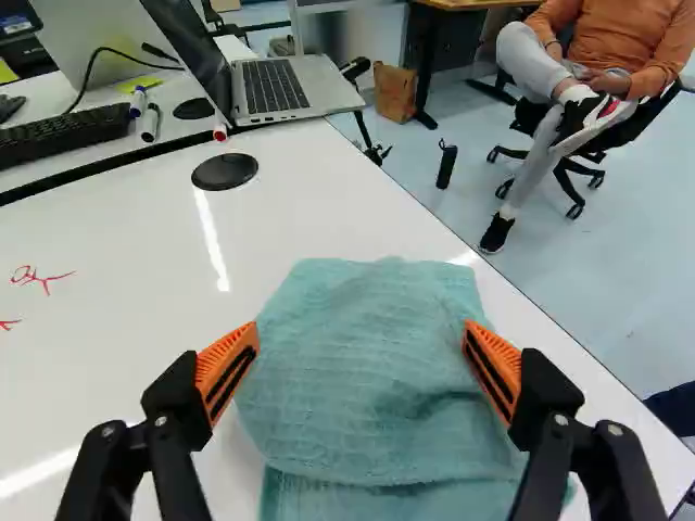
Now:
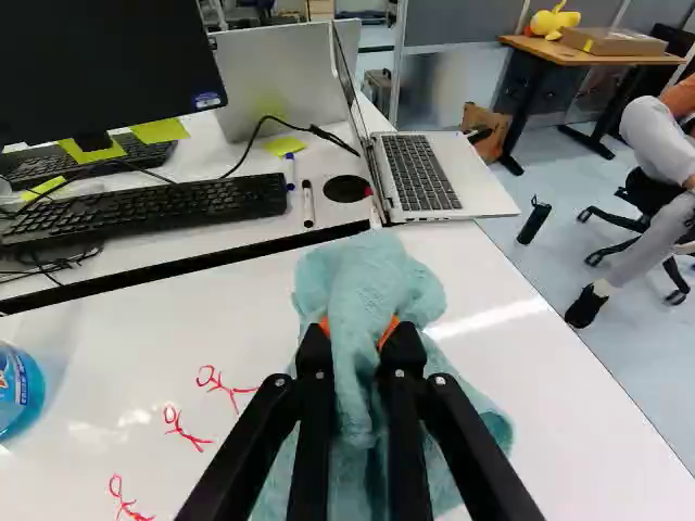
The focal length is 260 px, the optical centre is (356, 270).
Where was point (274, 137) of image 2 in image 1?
[130, 80]
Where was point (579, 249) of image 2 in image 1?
[489, 185]
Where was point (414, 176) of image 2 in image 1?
[267, 87]
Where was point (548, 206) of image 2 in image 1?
[455, 147]
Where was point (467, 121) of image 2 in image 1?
[377, 80]
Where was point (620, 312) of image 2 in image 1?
[527, 232]
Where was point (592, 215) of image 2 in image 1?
[498, 154]
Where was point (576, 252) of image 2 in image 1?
[487, 189]
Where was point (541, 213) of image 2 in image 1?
[451, 156]
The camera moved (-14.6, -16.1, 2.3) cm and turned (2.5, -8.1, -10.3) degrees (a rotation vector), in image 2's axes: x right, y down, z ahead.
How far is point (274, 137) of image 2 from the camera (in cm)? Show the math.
Same point in image 1: (130, 80)
Lens distortion: too large to triangulate
Depth by eye ≈ 62.9 cm
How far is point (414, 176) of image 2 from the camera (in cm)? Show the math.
Same point in image 1: (267, 87)
Lens distortion: small
With the camera's turn undone = (267, 87) rotated by (-2.5, 8.1, 10.3) degrees = (339, 99)
Disparity in y = 99 - 176 = -77 px
Pixels from centre = 99 - 270 = -171 px
Depth = (focal length × move down - pixels from centre × move ahead) / disparity = (260 × (-16.1) - (-171) × 2.3) / (-77) = (-4186 - (-393.3)) / (-77) = -3792.7 / (-77) = 49.3 cm
